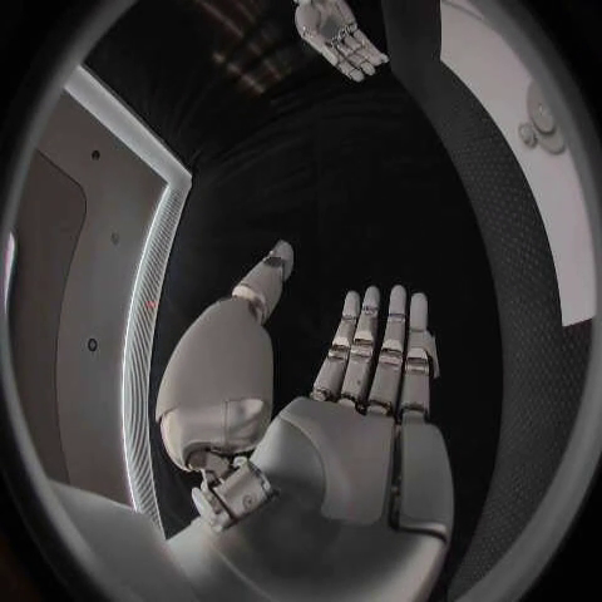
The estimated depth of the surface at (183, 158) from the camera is 1.42 m.
